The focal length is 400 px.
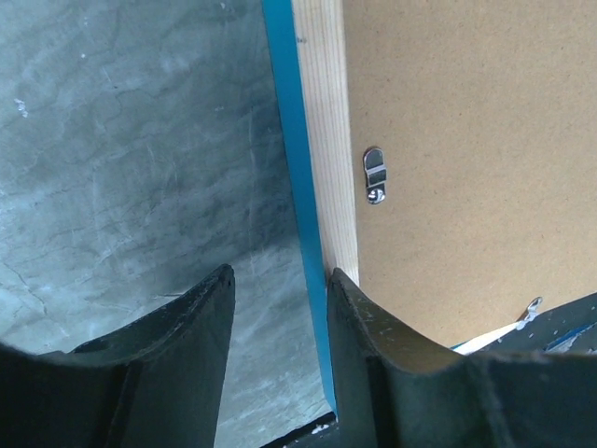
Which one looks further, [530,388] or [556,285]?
[556,285]

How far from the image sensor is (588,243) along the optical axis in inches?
9.49

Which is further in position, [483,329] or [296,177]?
[483,329]

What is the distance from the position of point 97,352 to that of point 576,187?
230 mm

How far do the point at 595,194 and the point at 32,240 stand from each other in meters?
0.26

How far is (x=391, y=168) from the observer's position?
6.00 inches

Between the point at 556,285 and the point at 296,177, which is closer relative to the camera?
the point at 296,177

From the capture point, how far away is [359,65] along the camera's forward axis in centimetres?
12.7

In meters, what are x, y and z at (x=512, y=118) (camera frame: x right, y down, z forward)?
(0.088, -0.043, 0.165)

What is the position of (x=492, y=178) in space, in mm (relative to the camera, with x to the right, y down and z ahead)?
(86, -20, 178)

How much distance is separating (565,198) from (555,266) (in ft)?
0.17

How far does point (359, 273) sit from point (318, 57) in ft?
0.31

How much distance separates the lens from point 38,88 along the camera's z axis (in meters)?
0.10

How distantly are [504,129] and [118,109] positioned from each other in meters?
0.15

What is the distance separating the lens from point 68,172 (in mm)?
112

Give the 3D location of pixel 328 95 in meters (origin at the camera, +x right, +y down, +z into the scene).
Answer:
(0.009, -0.040, 0.125)

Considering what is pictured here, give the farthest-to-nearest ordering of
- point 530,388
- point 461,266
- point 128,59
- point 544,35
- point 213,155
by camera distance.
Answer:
1. point 461,266
2. point 544,35
3. point 213,155
4. point 128,59
5. point 530,388

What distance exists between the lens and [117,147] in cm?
11.4

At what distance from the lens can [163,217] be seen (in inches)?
5.17

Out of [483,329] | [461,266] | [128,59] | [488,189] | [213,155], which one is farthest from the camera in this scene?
[483,329]

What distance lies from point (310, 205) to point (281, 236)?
0.02 meters

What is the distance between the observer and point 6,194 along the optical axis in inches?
4.22

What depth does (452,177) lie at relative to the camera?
0.17 m
